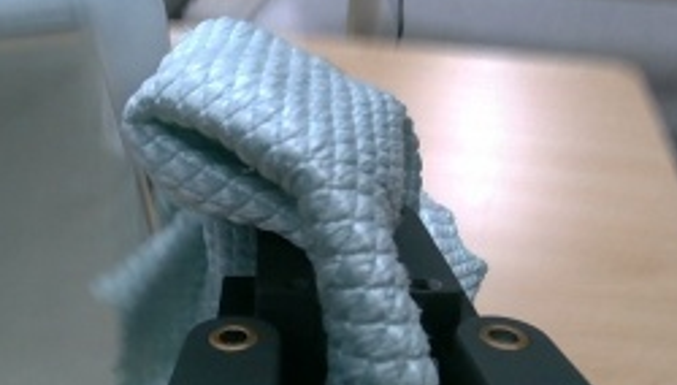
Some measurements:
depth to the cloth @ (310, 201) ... 79 mm
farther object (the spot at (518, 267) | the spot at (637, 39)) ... the spot at (637, 39)
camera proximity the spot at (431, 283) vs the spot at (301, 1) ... the spot at (431, 283)
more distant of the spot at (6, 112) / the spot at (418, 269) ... the spot at (6, 112)
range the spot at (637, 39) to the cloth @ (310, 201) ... 2381 mm
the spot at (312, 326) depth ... 78 mm
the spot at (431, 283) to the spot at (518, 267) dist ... 253 mm
